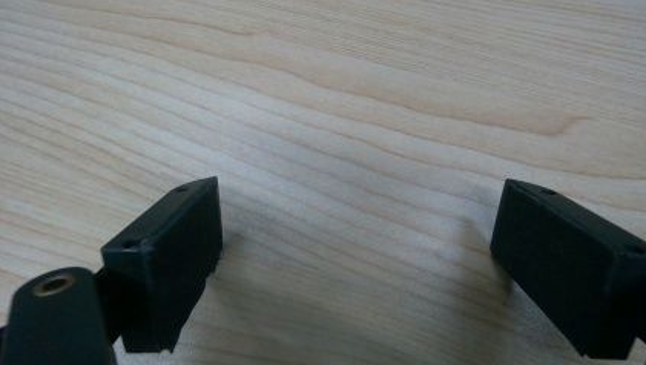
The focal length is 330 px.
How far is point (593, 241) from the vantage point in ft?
0.202

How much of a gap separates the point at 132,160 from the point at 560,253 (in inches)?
4.99

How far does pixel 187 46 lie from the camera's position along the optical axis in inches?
5.57

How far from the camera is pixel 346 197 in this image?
10.9 cm

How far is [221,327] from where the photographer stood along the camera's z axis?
0.300 ft

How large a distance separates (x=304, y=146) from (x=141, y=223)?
63 mm

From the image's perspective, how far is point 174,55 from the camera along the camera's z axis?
0.139 metres

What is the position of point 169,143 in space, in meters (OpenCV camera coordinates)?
(-0.055, -0.014, 0.119)

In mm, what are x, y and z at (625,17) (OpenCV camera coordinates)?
(134, -73, 148)

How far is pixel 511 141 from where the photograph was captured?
4.66 inches

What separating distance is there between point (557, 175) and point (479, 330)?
60mm

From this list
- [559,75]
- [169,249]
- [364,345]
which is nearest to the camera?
[169,249]

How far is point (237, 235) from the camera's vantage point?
4.06 inches

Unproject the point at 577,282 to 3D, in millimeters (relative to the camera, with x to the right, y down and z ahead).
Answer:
(50, 20, 65)

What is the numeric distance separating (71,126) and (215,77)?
5.6 centimetres

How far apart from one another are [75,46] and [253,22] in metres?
0.077

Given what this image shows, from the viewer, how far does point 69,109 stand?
12.6 centimetres

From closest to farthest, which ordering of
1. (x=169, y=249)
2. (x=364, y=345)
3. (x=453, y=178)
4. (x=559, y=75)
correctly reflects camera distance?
(x=169, y=249) → (x=364, y=345) → (x=453, y=178) → (x=559, y=75)

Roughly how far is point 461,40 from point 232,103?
99 millimetres

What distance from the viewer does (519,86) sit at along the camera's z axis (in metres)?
0.130

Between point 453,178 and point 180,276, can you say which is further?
point 453,178

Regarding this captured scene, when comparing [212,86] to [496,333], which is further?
[212,86]
